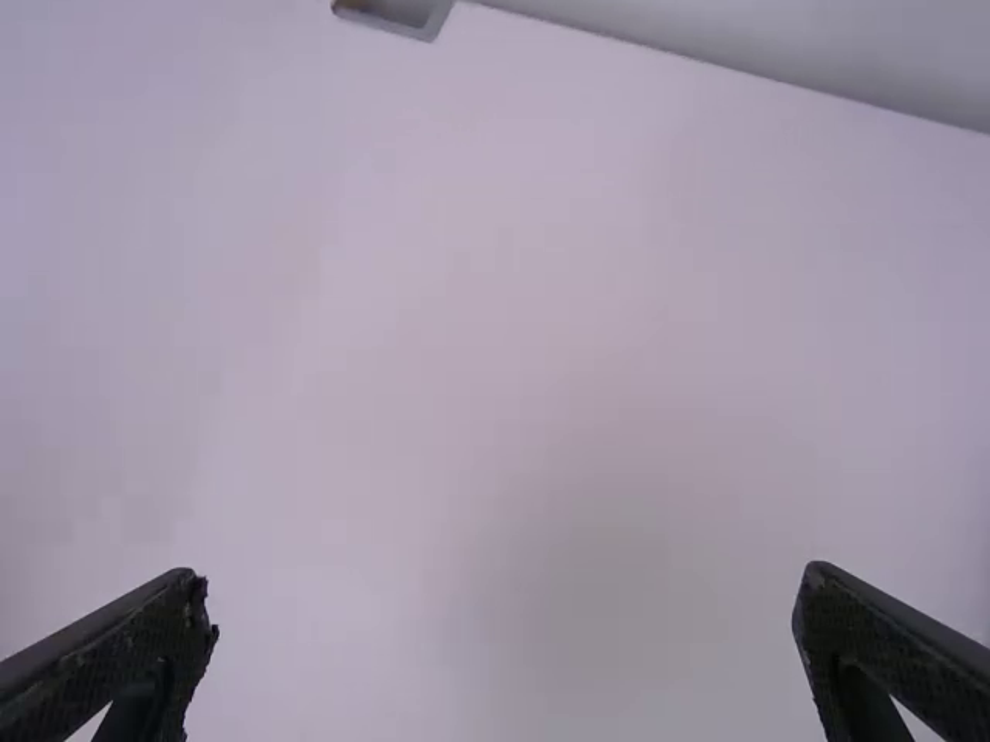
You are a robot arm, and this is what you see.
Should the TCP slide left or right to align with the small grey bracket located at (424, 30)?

left

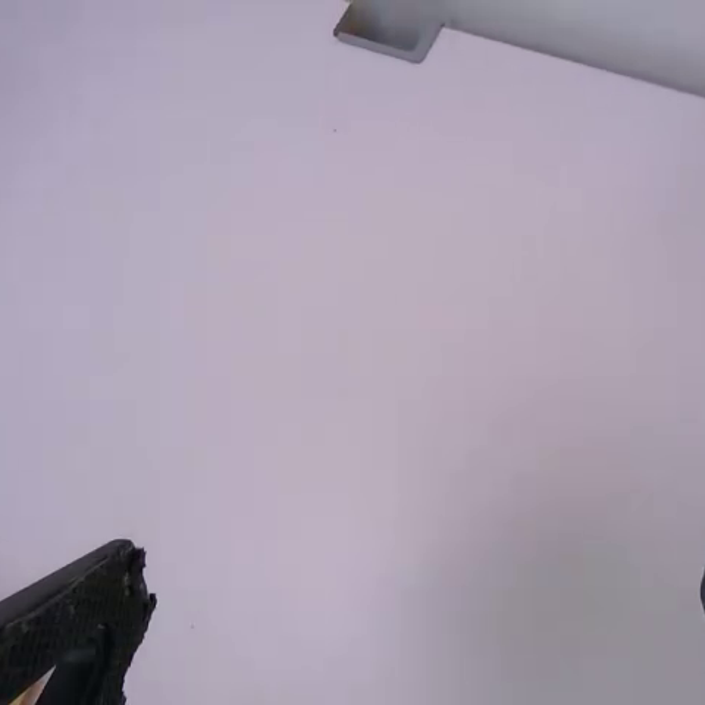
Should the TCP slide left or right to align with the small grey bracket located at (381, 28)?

left

